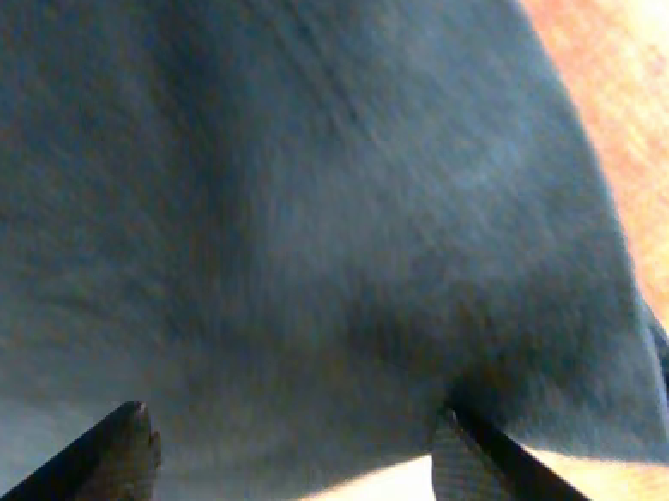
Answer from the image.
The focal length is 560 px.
What is the separation between the fingertips and the dark blue garment located at (x=174, y=169)? Answer in centimetres. No need to be exact. Tell me briefly.
5 centimeters, roughly.

